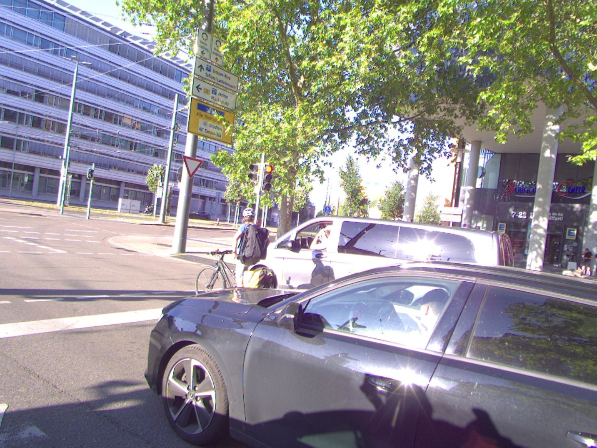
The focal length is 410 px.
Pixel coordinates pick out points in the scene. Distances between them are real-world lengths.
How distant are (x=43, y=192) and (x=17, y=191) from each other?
3154 mm

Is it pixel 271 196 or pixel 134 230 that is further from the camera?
pixel 134 230

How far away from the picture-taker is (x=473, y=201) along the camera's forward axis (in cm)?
3450

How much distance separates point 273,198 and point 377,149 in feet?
17.4

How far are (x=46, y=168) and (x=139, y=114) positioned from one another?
16.2 m

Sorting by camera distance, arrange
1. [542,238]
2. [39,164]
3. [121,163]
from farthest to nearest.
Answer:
1. [121,163]
2. [39,164]
3. [542,238]

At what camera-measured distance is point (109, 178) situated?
63432 mm

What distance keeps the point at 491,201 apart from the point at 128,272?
35791 millimetres

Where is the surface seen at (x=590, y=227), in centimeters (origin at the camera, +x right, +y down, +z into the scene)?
(1949, 24, 2674)

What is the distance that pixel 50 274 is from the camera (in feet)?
27.6

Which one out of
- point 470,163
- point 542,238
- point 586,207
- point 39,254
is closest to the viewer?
point 39,254

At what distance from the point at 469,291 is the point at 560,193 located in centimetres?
3555

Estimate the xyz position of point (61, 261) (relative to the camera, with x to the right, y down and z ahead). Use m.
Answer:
(-5.76, 0.87, 10.24)

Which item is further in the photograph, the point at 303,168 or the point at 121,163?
the point at 121,163

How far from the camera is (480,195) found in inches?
1515

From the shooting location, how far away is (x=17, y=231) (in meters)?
15.8

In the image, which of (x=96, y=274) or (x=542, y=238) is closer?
(x=96, y=274)

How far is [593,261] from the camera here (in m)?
26.4

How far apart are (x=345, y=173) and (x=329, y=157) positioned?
77.0 ft

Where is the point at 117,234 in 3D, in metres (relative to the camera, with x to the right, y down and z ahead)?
(-8.94, 0.50, 20.65)

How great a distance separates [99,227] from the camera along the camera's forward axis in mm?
23174

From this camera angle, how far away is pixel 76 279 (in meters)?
8.17

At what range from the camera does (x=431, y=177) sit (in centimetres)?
2149
